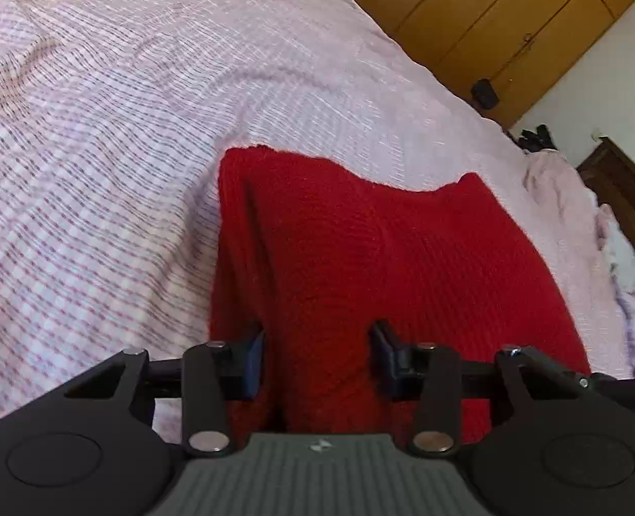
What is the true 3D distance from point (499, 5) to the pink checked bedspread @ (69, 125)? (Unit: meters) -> 2.845
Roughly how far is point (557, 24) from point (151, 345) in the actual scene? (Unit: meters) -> 3.155
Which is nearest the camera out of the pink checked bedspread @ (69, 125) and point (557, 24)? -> pink checked bedspread @ (69, 125)
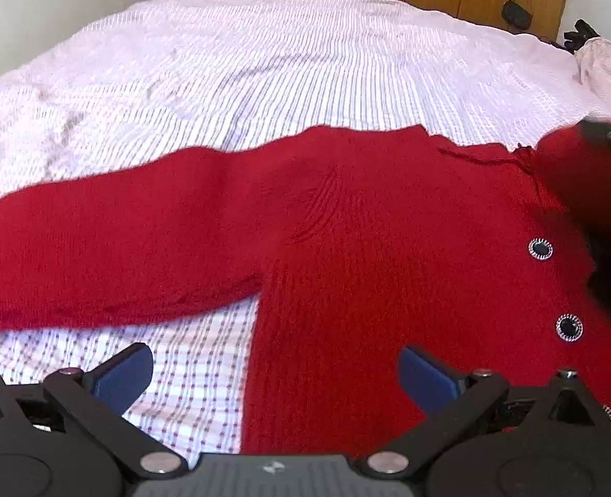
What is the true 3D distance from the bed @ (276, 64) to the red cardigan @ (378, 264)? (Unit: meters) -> 0.359
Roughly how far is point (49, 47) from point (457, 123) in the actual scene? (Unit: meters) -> 2.035
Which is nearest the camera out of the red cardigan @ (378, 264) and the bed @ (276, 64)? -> red cardigan
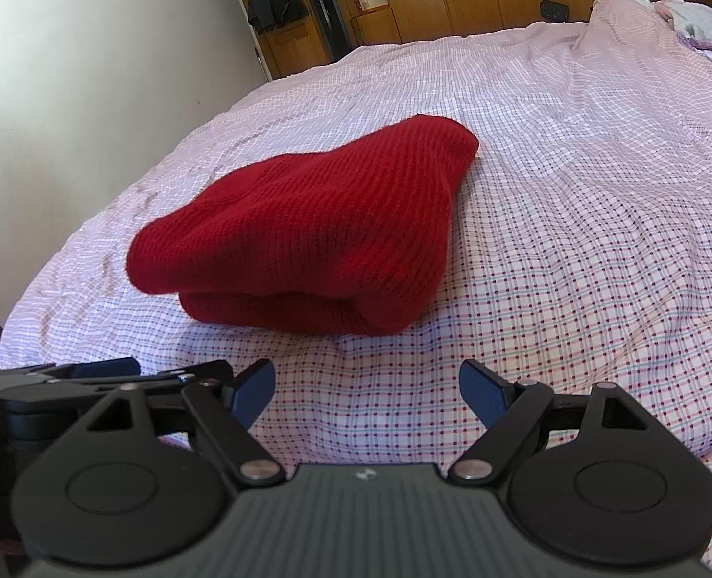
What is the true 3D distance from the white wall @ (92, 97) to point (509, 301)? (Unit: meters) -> 2.308
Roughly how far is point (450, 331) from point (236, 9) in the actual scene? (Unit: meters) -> 3.874
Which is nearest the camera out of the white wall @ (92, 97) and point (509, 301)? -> point (509, 301)
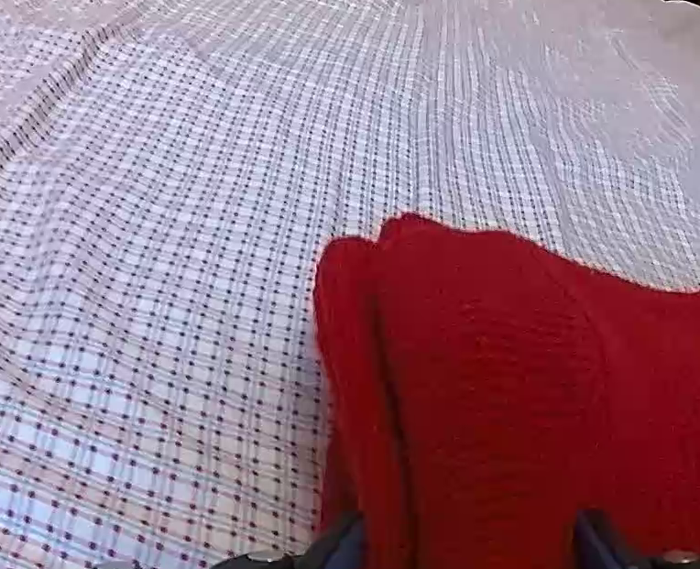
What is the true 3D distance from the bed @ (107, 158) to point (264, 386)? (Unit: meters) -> 0.151
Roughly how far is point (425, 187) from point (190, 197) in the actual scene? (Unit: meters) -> 0.132
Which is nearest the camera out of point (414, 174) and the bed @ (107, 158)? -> bed @ (107, 158)
